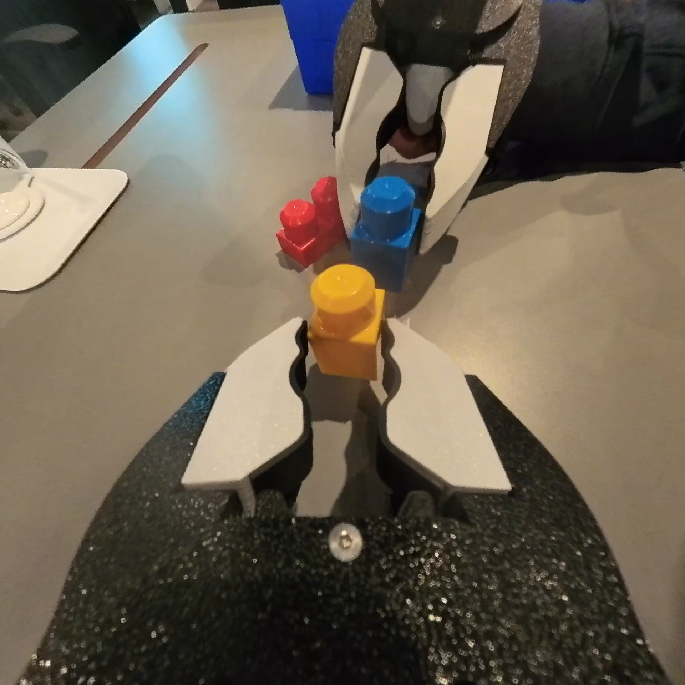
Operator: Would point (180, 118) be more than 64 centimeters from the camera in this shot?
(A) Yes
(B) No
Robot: B
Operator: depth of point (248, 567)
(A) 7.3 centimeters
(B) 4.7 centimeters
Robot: B
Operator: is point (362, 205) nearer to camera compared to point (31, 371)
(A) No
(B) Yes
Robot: B
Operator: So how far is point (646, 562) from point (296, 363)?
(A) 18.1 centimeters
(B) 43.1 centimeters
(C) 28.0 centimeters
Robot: A
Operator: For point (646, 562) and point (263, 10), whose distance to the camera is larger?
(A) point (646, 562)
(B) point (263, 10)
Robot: B
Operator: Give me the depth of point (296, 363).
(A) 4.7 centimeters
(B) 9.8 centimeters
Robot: B
